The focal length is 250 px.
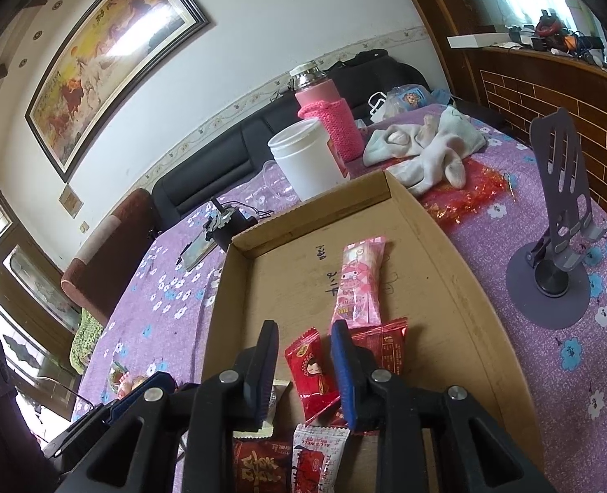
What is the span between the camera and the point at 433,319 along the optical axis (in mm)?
157

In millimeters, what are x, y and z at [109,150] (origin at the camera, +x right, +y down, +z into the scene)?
(-1539, -788, 1469)

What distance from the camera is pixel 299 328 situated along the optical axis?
0.209m

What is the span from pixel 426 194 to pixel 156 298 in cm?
48.0

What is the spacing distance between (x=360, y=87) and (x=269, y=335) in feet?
4.579

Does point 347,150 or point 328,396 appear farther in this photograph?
point 347,150

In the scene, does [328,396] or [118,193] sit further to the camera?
[118,193]

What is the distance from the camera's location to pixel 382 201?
0.277 metres

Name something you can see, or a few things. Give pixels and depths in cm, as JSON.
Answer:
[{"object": "shallow brown cardboard tray", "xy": [443, 247], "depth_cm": 16.4}, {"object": "red figure-printed candy wrapper", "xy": [314, 369], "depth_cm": 15.5}]

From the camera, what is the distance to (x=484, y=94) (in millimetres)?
795

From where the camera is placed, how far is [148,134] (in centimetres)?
144.7

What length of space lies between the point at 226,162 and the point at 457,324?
1.445 metres

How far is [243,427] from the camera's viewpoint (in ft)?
0.206

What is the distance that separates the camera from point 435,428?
0.056 metres

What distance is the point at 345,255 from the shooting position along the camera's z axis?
0.221m

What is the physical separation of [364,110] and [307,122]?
1.046 meters

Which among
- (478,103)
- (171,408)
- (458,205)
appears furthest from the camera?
(478,103)

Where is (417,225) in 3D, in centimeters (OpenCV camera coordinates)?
(10.2, -2.0, 21.0)
